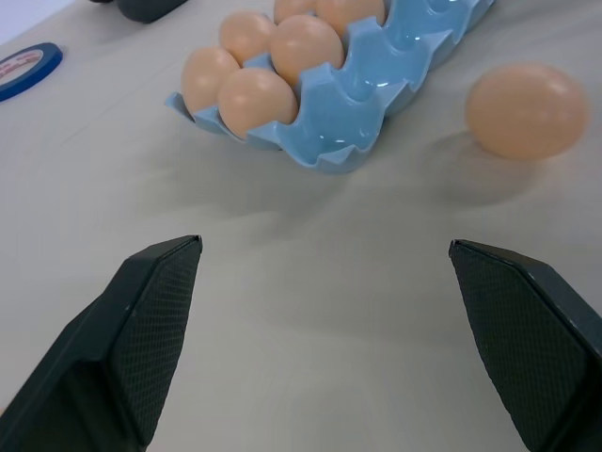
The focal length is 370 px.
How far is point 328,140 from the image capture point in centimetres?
20.2

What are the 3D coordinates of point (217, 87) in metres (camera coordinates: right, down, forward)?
(-0.047, -0.080, 0.210)

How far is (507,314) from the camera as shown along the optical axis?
75mm

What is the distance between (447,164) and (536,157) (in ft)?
0.133

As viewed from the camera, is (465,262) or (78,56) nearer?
(465,262)

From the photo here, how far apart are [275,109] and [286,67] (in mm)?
28

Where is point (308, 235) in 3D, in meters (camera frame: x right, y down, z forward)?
(0.004, 0.004, 0.189)

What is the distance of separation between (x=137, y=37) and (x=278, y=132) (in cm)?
41.8

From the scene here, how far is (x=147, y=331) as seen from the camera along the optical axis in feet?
0.223

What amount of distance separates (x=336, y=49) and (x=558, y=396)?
19.0 centimetres

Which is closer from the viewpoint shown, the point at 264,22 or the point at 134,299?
the point at 134,299

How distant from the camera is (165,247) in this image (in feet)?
0.280

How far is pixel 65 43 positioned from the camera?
0.557 meters

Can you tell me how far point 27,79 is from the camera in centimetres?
45.0

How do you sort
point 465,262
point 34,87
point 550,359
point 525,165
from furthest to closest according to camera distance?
point 34,87, point 525,165, point 465,262, point 550,359

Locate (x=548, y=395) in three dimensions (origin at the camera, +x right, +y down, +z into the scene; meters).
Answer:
(0.043, 0.029, 0.064)

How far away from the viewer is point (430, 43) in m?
0.209

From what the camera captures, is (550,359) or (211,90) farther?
(211,90)

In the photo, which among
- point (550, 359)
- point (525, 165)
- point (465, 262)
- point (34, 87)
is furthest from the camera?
point (34, 87)

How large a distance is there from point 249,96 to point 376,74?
0.075 metres

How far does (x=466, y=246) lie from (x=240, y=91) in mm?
140

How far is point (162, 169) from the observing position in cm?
26.4

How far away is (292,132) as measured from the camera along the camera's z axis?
190mm
